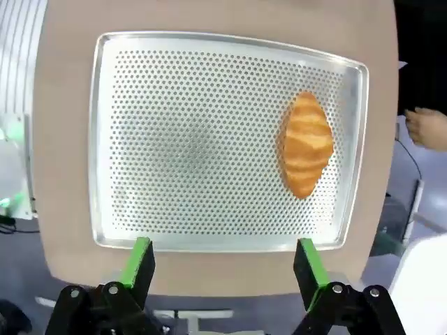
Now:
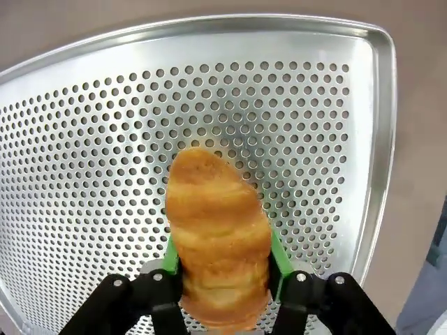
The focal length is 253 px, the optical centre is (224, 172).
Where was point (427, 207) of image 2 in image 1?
[384, 147]
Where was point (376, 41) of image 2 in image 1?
[362, 69]
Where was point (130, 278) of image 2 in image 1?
[248, 161]
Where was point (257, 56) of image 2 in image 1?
[322, 68]
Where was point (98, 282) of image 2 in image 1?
[224, 165]
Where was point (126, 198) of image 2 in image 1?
[262, 113]
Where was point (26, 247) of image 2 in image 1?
[172, 141]
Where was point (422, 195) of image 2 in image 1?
[381, 139]
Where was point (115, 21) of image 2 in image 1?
[272, 37]
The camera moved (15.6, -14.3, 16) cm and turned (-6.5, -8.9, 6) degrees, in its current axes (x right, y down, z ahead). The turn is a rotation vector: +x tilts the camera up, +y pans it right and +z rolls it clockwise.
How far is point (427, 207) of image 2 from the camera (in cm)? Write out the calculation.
Match in image 1: (384, 147)
Lens distortion: too large to triangulate
Estimated depth: about 15.8 cm
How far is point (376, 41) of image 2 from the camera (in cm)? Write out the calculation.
Match in image 1: (362, 69)
Lens distortion: too large to triangulate
Estimated depth: about 11.6 cm
